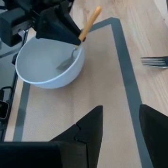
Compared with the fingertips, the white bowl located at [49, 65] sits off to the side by 15.3 centimeters left.
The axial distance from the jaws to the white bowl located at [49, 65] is 28.0 centimeters.
